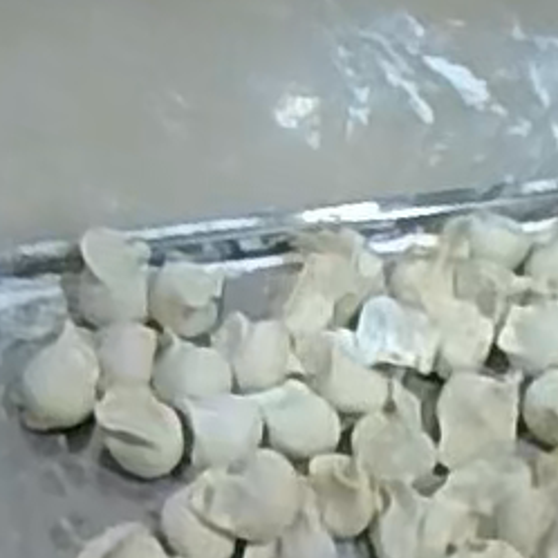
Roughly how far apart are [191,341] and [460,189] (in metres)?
0.168

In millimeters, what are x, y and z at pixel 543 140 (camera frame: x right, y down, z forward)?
(142, -75, 737)

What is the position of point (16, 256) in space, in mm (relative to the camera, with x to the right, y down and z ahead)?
(-126, -11, 648)

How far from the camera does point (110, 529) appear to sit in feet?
1.921

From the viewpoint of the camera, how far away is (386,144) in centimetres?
72.8

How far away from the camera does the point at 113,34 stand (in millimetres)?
747

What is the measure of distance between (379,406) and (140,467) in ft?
0.360

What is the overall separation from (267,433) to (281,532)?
0.044 m

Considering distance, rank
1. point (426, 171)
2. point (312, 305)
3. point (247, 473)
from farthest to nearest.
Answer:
point (426, 171)
point (312, 305)
point (247, 473)

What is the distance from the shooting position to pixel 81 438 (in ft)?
2.005

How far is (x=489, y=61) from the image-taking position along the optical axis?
76.5 cm

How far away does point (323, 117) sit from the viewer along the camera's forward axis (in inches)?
28.81

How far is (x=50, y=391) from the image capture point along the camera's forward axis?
23.65 inches

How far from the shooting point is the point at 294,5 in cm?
76.1

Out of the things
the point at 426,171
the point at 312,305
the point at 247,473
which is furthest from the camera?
the point at 426,171

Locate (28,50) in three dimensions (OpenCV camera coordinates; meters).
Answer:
(-0.139, -0.126, 0.738)

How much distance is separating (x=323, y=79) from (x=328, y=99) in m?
0.013

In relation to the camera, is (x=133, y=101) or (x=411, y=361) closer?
(x=411, y=361)

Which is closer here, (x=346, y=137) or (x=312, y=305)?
(x=312, y=305)

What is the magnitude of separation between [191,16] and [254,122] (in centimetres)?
8.1

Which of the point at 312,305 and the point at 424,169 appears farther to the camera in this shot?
the point at 424,169

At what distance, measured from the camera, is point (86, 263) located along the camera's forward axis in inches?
24.67

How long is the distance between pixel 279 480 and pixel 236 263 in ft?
0.435
